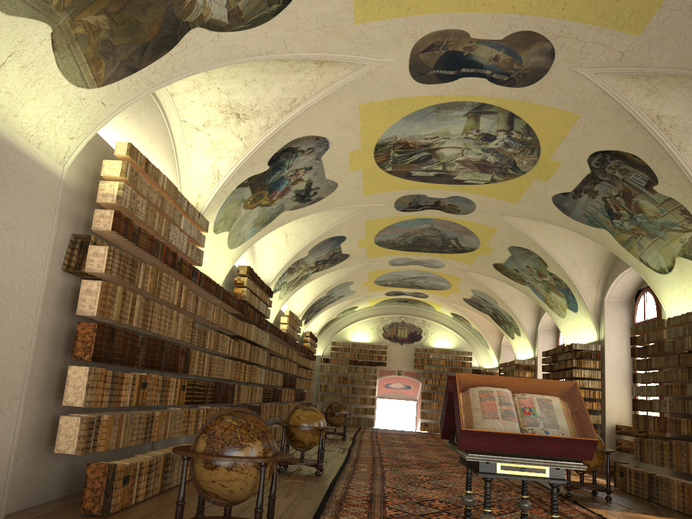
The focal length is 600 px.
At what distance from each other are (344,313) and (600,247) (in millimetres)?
20207

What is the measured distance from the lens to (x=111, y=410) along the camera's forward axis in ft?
31.4

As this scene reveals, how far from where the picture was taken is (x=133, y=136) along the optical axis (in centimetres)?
971

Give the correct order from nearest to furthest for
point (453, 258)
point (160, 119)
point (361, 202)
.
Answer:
point (160, 119)
point (361, 202)
point (453, 258)

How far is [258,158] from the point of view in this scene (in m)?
12.1

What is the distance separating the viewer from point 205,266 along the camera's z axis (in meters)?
13.7

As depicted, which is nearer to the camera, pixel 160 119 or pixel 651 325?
pixel 160 119

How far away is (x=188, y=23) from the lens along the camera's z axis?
7696 millimetres

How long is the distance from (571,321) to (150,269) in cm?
1626

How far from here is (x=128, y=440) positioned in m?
8.69

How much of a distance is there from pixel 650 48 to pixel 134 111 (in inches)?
318

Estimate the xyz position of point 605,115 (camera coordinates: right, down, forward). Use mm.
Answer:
(4794, -2878, 11083)

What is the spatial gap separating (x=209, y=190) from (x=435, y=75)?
4910 millimetres

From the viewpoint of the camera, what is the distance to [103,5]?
6590mm

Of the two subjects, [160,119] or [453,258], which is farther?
[453,258]

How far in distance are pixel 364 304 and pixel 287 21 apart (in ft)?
91.2

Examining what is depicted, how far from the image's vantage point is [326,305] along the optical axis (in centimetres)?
3059

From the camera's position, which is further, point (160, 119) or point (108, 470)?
point (160, 119)

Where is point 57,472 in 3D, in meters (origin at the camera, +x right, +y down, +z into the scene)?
(-3.86, 2.69, 8.03)

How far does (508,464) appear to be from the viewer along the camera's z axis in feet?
18.8

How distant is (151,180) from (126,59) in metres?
2.00

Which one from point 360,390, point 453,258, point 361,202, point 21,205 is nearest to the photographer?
point 21,205

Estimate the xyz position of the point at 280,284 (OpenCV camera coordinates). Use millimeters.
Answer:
(-2280, 443, 20950)
